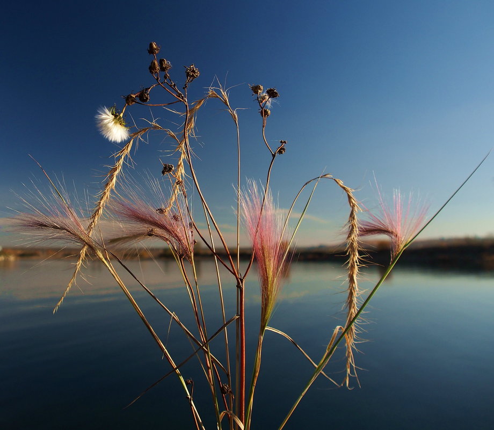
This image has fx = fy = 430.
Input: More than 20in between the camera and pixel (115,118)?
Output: no
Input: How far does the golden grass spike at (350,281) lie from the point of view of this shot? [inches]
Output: The depth is 11.9in.
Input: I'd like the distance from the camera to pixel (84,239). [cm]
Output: About 26.5cm.
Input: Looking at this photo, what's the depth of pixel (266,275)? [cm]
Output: Roughly 26.1cm.
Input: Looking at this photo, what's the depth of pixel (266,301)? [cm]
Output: Estimated at 26.1cm.
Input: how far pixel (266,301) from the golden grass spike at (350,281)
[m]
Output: Somewhere around 0.075m.
